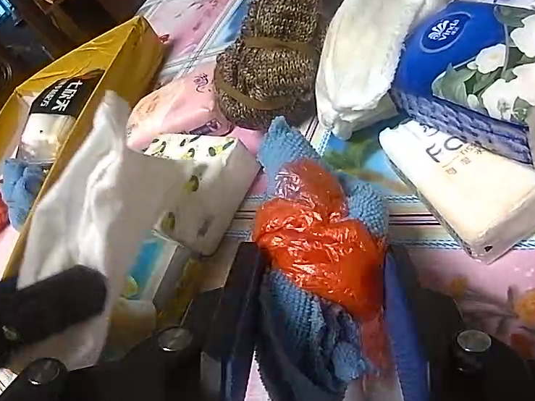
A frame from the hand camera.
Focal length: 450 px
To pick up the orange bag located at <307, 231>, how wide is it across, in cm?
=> 2.3
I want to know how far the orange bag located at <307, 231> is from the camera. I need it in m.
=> 0.116
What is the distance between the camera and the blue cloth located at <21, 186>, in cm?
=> 26.9
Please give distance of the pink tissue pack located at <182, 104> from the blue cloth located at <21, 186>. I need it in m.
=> 0.145
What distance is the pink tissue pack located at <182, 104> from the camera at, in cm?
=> 25.7
